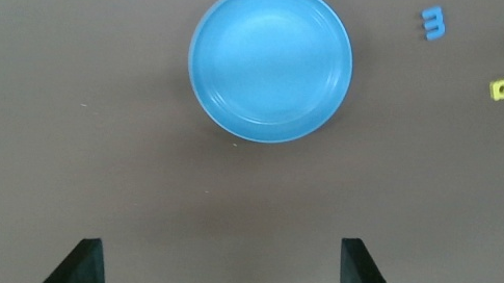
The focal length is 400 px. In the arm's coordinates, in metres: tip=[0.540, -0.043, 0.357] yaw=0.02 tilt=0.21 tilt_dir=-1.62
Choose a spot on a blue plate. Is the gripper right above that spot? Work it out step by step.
Blue plate: at (269, 58)
Spot straight below the gripper: (244, 60)
Gap right in the image ≈ 0.032 m
Gap up in the image ≈ 0.002 m
Image right, in the arm's axes = (cos(yaw), sin(yaw)) = (cos(0.02), sin(0.02)) = (1.000, 0.020)
Image up, in the arm's axes = (-sin(yaw), cos(yaw)) = (-0.020, 1.000)
Move = gap right × image right + gap up × image up = 0.032 × (1.000, 0.020) + 0.002 × (-0.020, 1.000) = (0.032, 0.003) m
New position = tip + move = (0.540, -0.043) + (0.032, 0.003) = (0.572, -0.040) m
Length of the move = √(0.032² + 0.003²) = 0.032 m
Lined up (within 0.02 m)? 0.032 ≥ 0.02, so no
